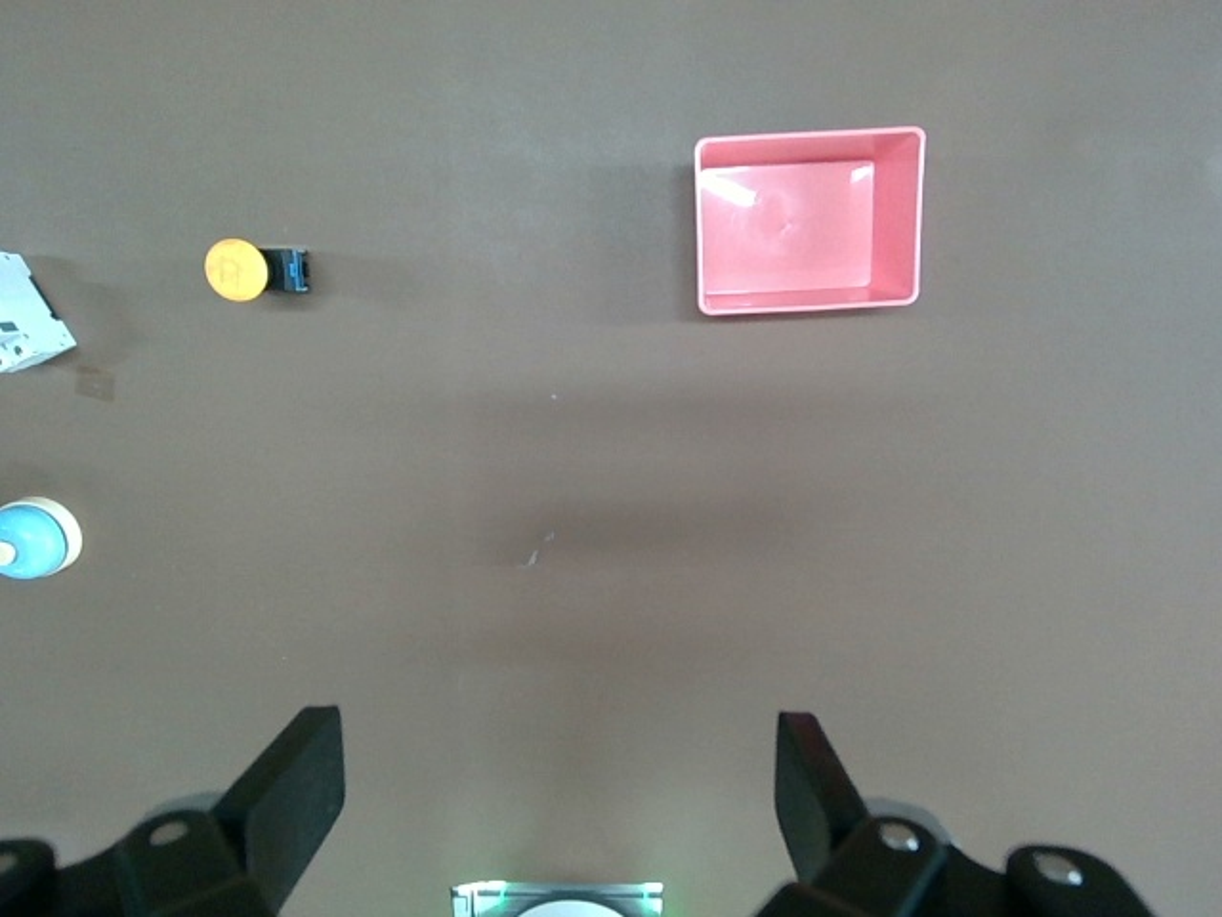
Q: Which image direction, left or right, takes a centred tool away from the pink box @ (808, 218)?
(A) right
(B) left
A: B
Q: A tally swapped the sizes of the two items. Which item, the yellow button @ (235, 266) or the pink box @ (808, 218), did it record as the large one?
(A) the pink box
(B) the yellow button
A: B
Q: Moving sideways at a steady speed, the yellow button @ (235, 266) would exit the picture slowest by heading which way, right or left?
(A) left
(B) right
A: B
